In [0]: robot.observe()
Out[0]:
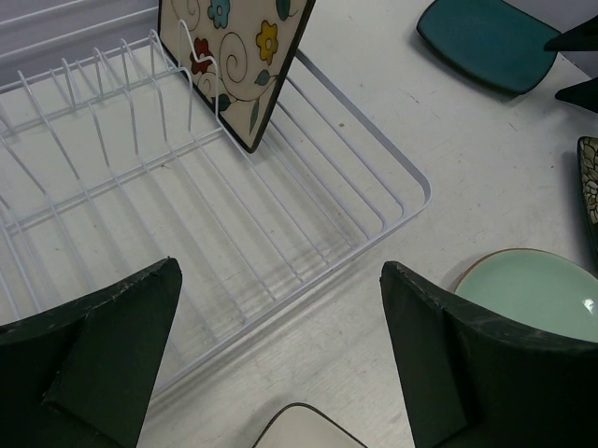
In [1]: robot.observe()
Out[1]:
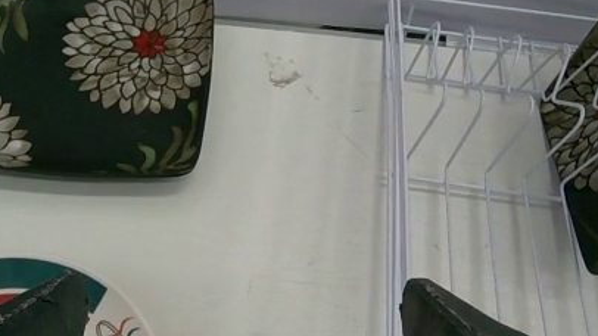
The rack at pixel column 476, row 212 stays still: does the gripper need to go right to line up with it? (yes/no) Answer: Yes.
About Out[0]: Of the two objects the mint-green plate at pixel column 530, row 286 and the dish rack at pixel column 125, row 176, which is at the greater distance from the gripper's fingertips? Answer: mint-green plate
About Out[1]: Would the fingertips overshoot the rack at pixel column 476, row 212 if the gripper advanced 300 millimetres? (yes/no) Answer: Yes.
